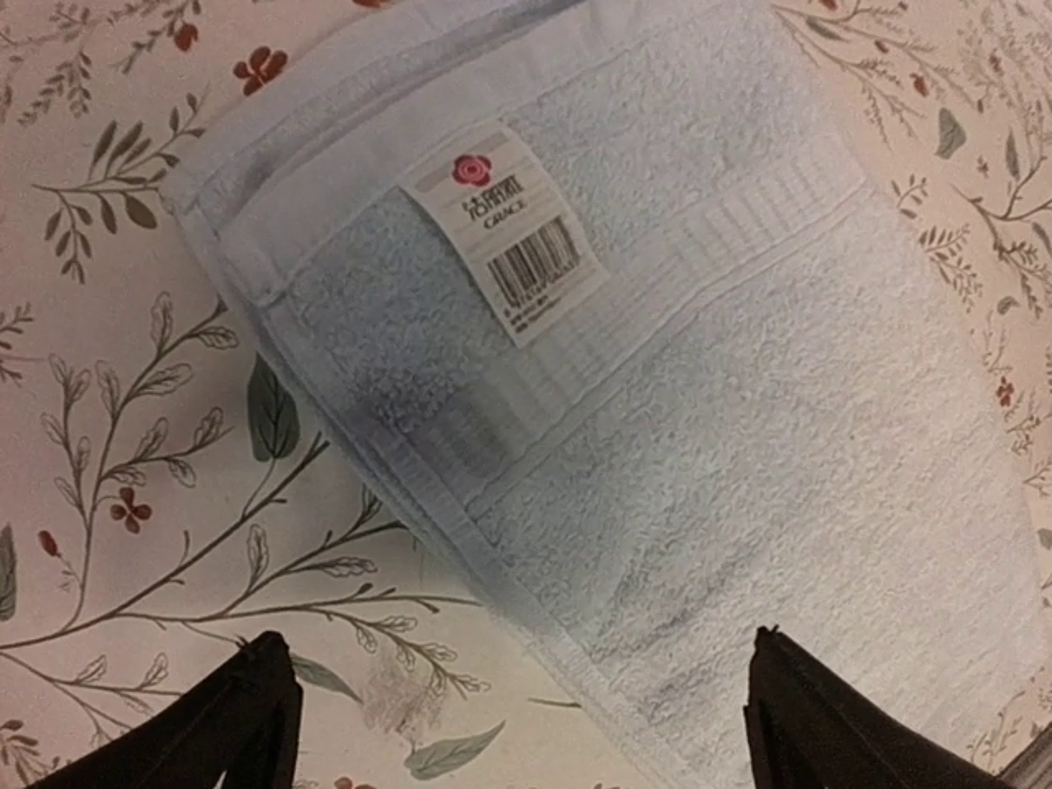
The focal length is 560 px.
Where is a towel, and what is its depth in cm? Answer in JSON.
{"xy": [747, 436], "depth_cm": 14.8}
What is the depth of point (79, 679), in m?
0.115
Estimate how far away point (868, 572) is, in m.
0.151
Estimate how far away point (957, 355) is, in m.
0.158
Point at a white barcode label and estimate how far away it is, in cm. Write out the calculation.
Location: (495, 201)
Opposite edges: (450, 145), (568, 310)
Span in the image = sqrt((568 - 450)**2 + (310 - 145)**2) = 203 px
Real span ~ 5.4 cm
Depth = focal length * real span / span in the image = 560 * 5.4 / 203 = 14.9 cm
